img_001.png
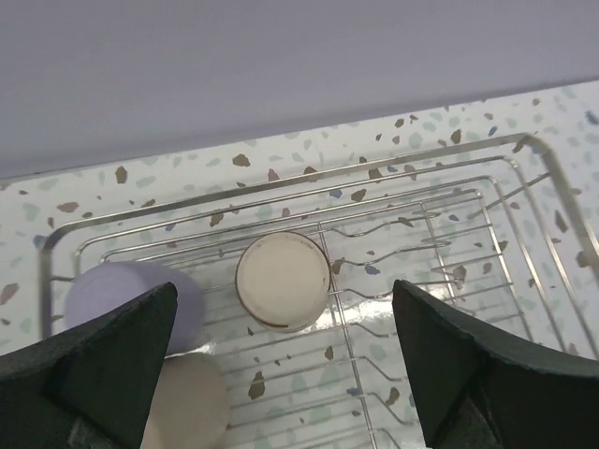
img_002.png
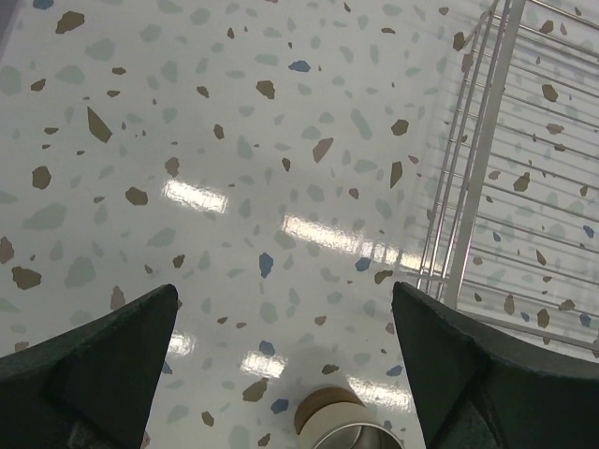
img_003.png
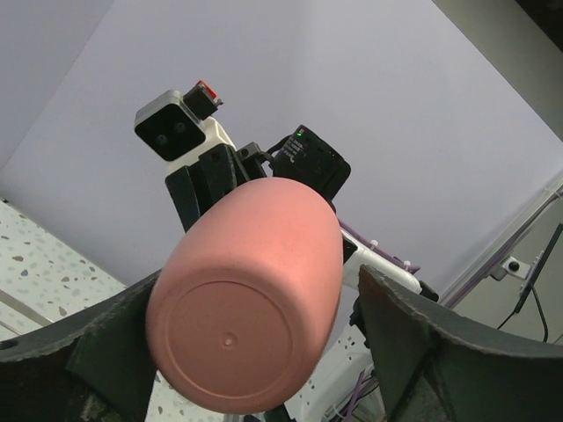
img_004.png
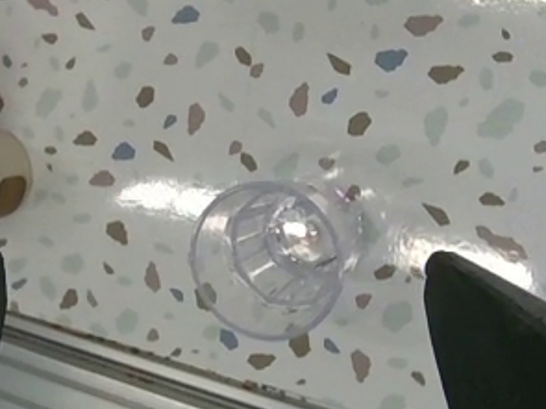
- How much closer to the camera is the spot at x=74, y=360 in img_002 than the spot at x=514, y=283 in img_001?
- 298 millimeters
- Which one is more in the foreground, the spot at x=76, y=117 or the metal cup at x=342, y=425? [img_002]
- the metal cup at x=342, y=425
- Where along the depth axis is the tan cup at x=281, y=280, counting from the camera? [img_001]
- 250 millimeters
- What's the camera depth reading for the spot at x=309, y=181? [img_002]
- 332 millimeters
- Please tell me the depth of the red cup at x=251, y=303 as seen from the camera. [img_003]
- 95 millimeters
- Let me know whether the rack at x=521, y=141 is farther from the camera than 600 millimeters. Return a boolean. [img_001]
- false
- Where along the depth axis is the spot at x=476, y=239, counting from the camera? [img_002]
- 357 millimeters
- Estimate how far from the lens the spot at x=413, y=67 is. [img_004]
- 426 millimeters
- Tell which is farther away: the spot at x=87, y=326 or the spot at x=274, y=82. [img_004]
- the spot at x=87, y=326
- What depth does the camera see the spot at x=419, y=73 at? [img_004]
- 425 millimeters
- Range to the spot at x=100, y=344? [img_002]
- 90 millimeters
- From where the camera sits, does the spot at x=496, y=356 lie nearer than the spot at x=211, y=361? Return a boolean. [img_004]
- true
